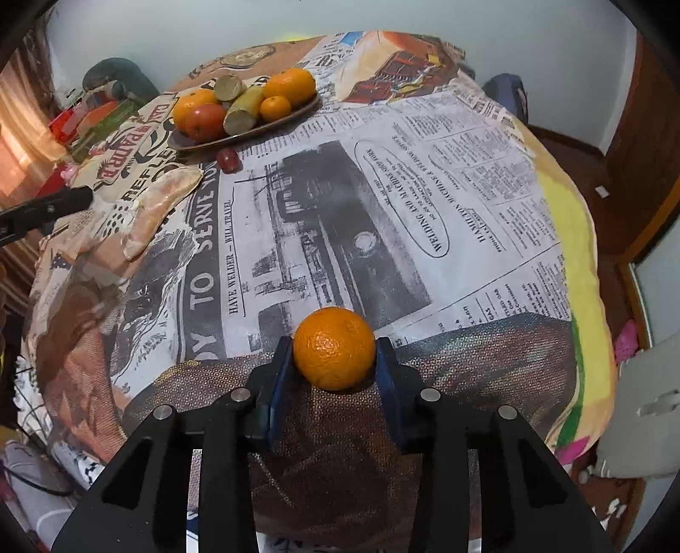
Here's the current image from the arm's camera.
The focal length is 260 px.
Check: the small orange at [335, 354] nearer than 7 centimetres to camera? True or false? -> false
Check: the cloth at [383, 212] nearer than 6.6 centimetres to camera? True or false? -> false
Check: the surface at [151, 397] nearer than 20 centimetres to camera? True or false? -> true
